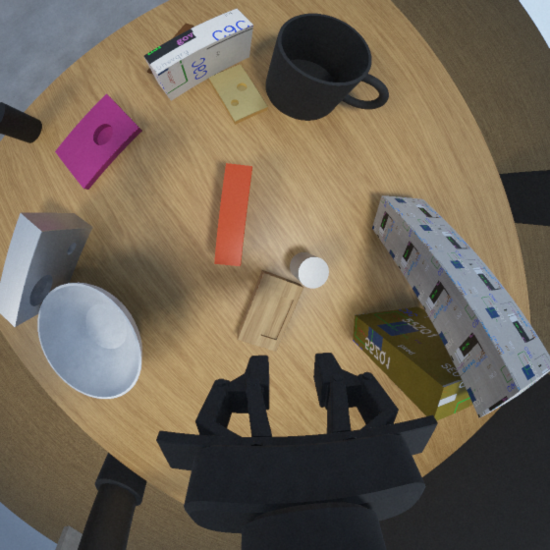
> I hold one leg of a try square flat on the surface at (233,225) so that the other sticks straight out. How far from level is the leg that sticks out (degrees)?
90
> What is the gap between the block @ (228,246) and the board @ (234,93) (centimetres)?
5.4
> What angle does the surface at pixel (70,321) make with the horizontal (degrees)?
49
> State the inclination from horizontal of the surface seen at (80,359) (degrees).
54
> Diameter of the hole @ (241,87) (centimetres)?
1.1
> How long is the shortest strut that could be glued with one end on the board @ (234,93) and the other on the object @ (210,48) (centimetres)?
0.4
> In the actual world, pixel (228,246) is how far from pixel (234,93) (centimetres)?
16.2
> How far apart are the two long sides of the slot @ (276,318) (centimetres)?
1.8
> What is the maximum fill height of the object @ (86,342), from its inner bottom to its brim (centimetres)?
5.3
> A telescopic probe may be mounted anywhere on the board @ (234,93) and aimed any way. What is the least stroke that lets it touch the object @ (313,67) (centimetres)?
0.9
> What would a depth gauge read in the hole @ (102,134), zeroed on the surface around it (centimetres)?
1.1
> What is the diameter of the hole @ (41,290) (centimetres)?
3.7
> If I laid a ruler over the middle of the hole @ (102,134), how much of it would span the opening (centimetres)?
2.5
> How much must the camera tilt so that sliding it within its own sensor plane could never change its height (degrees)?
14
